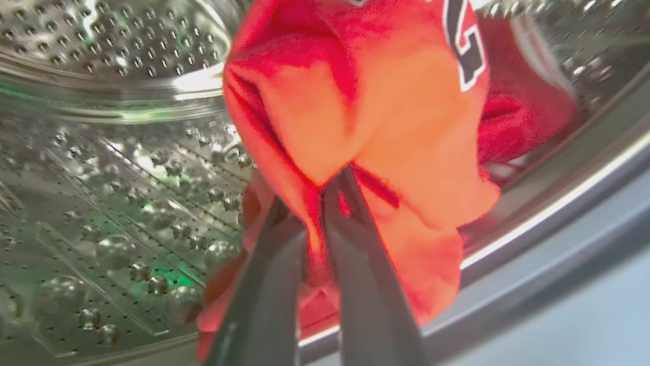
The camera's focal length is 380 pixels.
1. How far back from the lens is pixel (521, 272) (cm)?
19.5 centimeters.
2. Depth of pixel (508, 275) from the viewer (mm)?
198 millimeters.
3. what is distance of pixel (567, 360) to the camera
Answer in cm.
17.0 centimeters.
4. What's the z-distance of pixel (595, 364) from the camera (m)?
0.164 meters.
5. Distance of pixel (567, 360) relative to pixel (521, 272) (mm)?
41 millimeters.
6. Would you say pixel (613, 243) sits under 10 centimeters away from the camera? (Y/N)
N.
